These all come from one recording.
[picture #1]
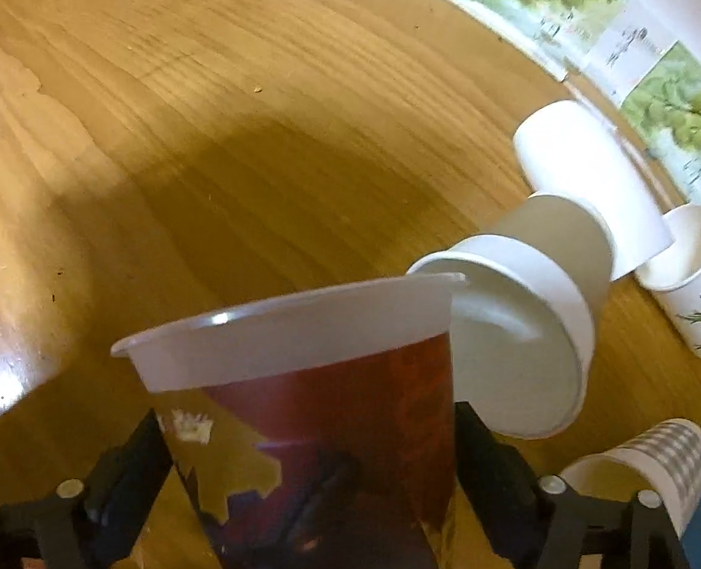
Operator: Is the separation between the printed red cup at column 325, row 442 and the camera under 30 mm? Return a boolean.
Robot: False
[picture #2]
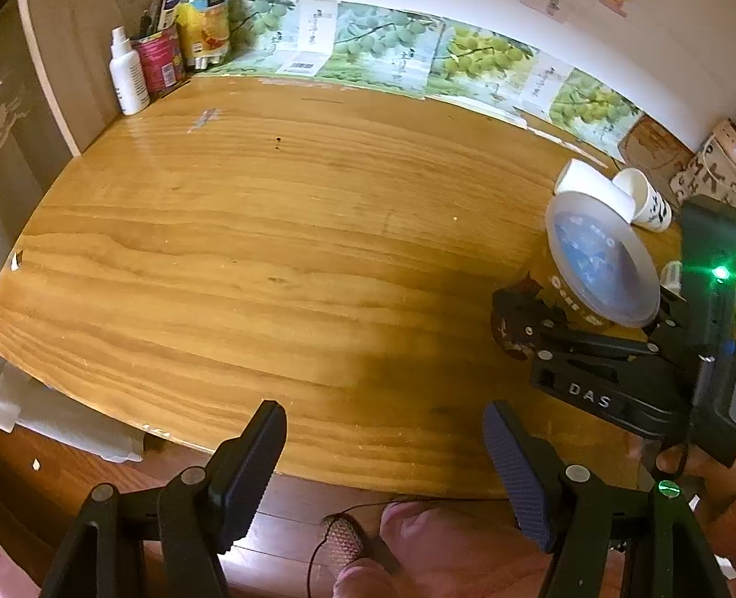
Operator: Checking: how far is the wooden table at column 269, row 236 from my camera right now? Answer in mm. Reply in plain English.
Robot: About 262 mm.
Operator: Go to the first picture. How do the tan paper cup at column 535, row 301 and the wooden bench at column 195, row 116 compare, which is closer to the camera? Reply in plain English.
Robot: The tan paper cup, it seems.
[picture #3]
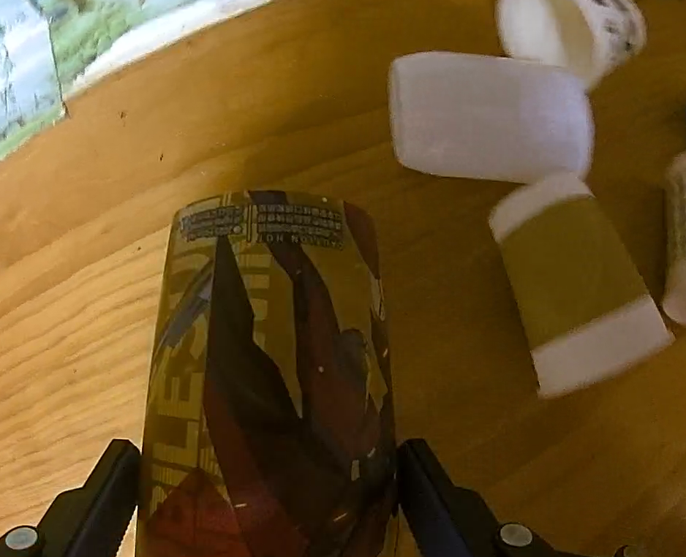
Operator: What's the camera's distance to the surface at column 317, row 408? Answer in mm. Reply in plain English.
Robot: Estimated at 83 mm.
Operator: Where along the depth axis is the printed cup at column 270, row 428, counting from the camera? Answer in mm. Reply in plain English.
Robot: 79 mm.
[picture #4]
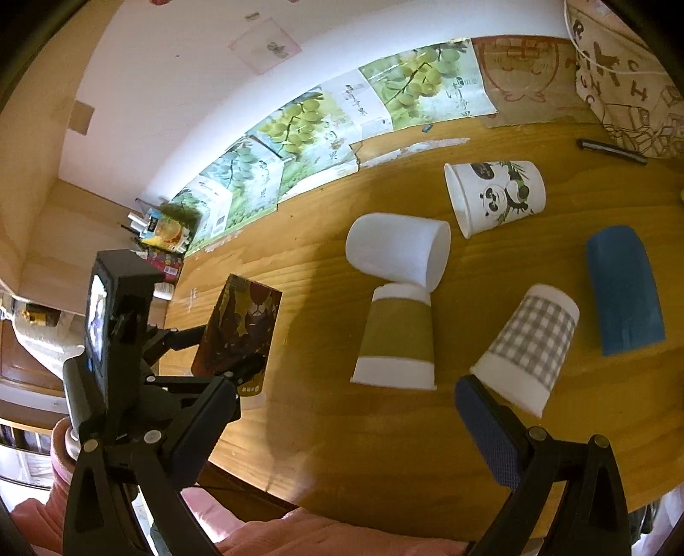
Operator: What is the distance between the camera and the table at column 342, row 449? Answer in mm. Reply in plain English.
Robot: The depth is 258 mm.
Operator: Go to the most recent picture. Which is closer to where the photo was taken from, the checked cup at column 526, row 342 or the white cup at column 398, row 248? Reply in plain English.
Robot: The checked cup, by the look of it.
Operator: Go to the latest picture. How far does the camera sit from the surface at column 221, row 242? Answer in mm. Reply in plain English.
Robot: I'd estimate 478 mm.
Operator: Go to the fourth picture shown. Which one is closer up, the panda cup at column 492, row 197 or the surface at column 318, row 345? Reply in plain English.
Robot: The panda cup at column 492, row 197 is closest.
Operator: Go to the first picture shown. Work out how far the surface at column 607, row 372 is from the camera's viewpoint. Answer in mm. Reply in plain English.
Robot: 165 mm or so.
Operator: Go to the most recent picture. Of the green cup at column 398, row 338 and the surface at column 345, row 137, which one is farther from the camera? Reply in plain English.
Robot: The surface at column 345, row 137 lies farther out.
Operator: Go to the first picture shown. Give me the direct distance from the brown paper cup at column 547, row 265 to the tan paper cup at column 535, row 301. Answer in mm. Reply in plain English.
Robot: Straight line: 12 mm.
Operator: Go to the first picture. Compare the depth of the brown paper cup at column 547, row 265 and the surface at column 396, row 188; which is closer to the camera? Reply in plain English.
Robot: The brown paper cup at column 547, row 265 is the nearer one.
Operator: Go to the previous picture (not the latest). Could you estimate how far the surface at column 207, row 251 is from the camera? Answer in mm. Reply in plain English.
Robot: It's about 91 mm away.
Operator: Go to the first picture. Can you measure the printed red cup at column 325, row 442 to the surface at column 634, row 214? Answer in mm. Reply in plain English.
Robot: About 166 mm apart.
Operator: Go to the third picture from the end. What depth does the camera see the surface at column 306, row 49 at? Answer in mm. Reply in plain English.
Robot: That's 431 mm.
